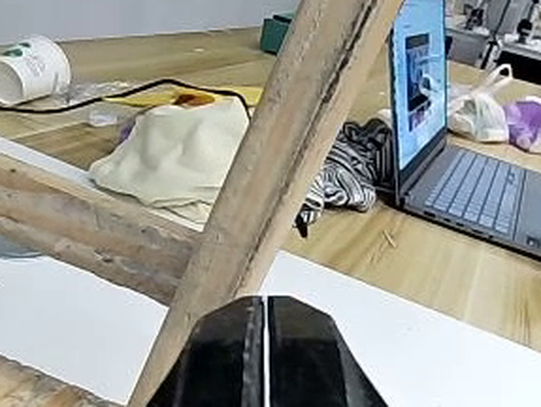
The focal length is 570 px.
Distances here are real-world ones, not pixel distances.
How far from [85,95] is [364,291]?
1.558 feet

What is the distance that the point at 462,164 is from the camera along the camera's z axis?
778mm

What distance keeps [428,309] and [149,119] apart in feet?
0.892

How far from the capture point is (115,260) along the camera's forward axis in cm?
16.5

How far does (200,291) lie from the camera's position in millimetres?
145

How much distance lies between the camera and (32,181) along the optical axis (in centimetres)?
16.6

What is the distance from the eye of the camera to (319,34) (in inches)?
5.01

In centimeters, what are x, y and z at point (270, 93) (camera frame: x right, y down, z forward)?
(0.0, -2.4, 13.5)

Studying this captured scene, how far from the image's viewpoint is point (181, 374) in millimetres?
69

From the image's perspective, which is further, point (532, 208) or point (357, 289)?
point (532, 208)

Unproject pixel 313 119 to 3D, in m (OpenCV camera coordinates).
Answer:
(0.010, -0.018, 0.133)

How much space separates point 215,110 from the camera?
1.621ft

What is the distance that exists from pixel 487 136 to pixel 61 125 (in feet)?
2.125

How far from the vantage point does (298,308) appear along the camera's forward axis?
97mm

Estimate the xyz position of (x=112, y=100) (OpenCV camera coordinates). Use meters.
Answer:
(-0.199, -0.126, 0.741)

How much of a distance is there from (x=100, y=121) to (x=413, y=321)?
1.407 ft

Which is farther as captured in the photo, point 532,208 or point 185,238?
point 532,208

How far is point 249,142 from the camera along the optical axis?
0.137m

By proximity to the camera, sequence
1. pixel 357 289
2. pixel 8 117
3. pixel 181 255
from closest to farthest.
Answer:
pixel 181 255 → pixel 357 289 → pixel 8 117

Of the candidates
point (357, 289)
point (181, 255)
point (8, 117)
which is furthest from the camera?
point (8, 117)

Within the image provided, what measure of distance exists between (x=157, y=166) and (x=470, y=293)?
277 mm
